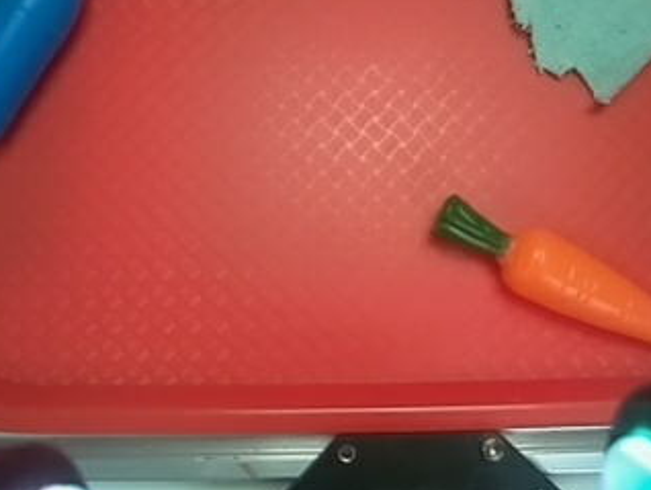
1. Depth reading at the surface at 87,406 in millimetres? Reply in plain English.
The distance from the camera to the surface at 87,406 comes out to 282 mm.
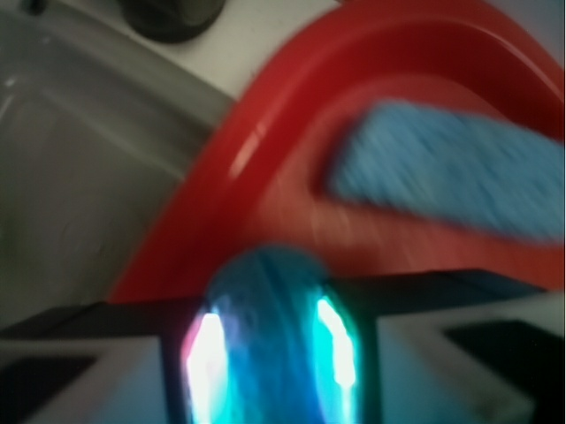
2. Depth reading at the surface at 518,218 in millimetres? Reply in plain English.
The distance from the camera to the surface at 518,218 comes out to 66 mm.
